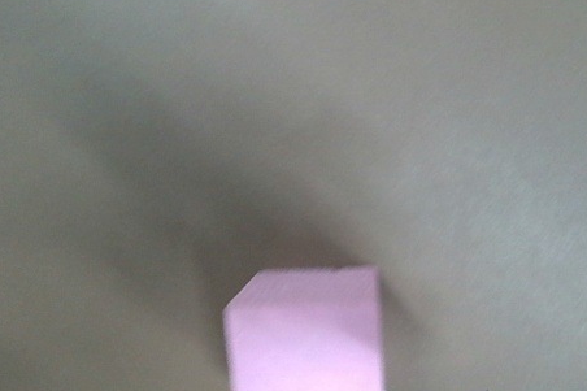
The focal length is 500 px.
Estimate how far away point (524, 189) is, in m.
0.24
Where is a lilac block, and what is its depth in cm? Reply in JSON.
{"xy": [303, 327], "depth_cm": 19.8}
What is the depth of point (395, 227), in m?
0.25
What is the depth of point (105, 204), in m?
0.25
